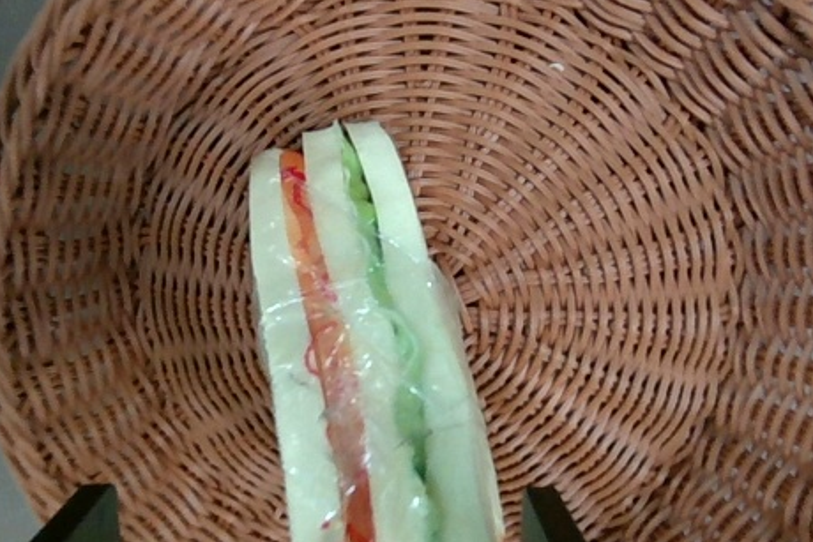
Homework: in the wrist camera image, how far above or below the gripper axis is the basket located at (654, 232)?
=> Up: 5.6 cm.
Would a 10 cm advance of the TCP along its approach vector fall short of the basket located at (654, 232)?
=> No.
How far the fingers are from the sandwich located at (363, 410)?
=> 2.3 cm.
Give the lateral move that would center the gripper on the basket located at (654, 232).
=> Right: 10.5 cm.
